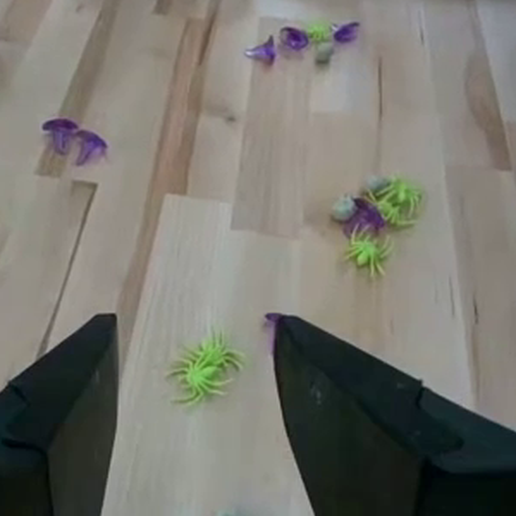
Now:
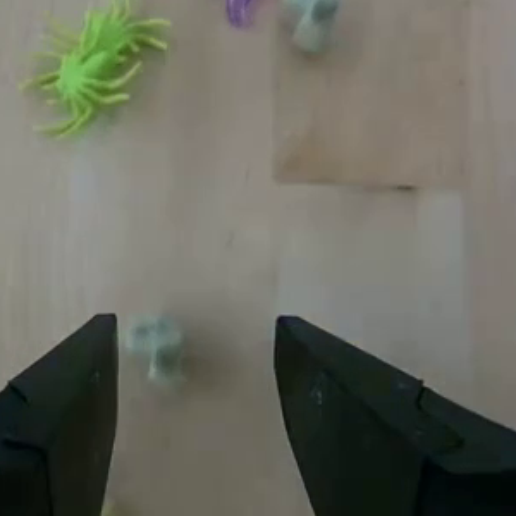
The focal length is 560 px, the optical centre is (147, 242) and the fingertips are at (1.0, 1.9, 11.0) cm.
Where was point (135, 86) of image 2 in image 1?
[226, 388]
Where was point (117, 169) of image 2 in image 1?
[215, 431]
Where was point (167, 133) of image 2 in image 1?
[240, 414]
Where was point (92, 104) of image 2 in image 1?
[203, 391]
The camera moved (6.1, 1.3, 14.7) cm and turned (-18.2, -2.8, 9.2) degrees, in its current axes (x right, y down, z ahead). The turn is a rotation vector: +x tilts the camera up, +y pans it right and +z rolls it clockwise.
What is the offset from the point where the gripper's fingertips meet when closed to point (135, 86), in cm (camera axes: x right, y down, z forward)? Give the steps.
In image 1: (226, 388)
Lens distortion: small
With the camera's turn undone = (226, 388) rotated by (18.2, 2.8, -9.2) degrees = (260, 192)
Parallax in x = 260 - 135 = 125 px
Pixels from centre = 260 - 147 = 113 px
Depth = (focal length * move right - pixels from centre * move ahead) / parallax = (560 * 6.1 - 113 * 14.7) / 125 = (3416 - 1661.1) / 125 = 1754.9 / 125 = 14.0 cm
Right of the camera = (x - centre x) * depth / focal length = (135 - 147) * 14.0 / 560 = -0.3 cm
Down from the camera = (y - centre y) * depth / focal length = (86 - 242) * 14.0 / 560 = -3.9 cm
Offset = (right, down, depth) - fingertips = (-0.3, -3.9, 14.0) - (1.0, 1.9, 11.0) = (-1.3, -5.8, 3.0) cm
Between the fingers? no
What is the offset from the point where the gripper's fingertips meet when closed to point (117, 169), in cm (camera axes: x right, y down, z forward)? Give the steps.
In image 1: (215, 431)
Lens distortion: small
With the camera's turn undone = (215, 431) rotated by (18.2, 2.8, -9.2) degrees = (253, 233)
Parallax in x = 253 - 117 = 136 px
Pixels from centre = 253 - 147 = 106 px
Depth = (focal length * move right - pixels from centre * move ahead) / parallax = (560 * 6.1 - 106 * 14.7) / 136 = (3416 - 1558.2) / 136 = 1857.8 / 136 = 13.7 cm
Right of the camera = (x - centre x) * depth / focal length = (117 - 147) * 13.7 / 560 = -0.7 cm
Down from the camera = (y - centre y) * depth / focal length = (169 - 242) * 13.7 / 560 = -1.8 cm
Offset = (right, down, depth) - fingertips = (-0.7, -1.8, 13.7) - (1.0, 1.9, 11.0) = (-1.7, -3.7, 2.7) cm
Between the fingers? no
